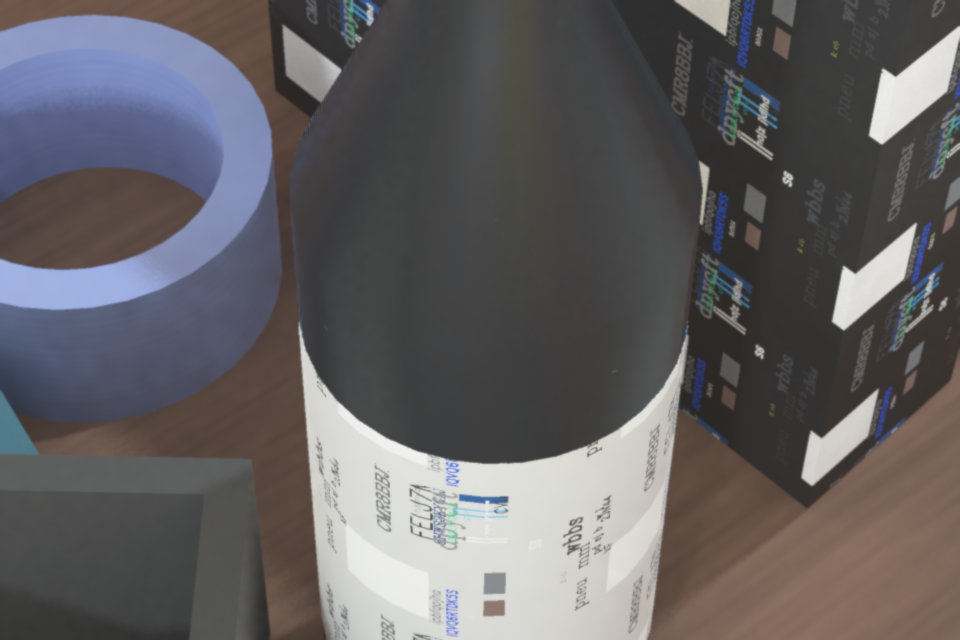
> which is deeper the spot at pixel 191,606 or the spot at pixel 348,110
I think the spot at pixel 191,606.
> In three-dimensional space, how far apart are the spot at pixel 191,606 and the spot at pixel 850,440?
About 6.7 inches, straight-line.
> Camera distance of the spot at pixel 510,616?
20.1 inches.
> Which object, the spot at pixel 850,440 or the spot at pixel 385,439, has more distance to the camera?
The spot at pixel 850,440, I'd say.
> The spot at pixel 287,319 — depth?
26.6 inches.
> What's the depth to the spot at pixel 314,399?
Maybe 19.3 inches.
> How far is the spot at pixel 348,110 from the spot at pixel 287,319?
About 9.6 inches, straight-line.
> What is the direct line distance between the spot at pixel 510,616 and the spot at pixel 314,399?
Close to 2.5 inches.
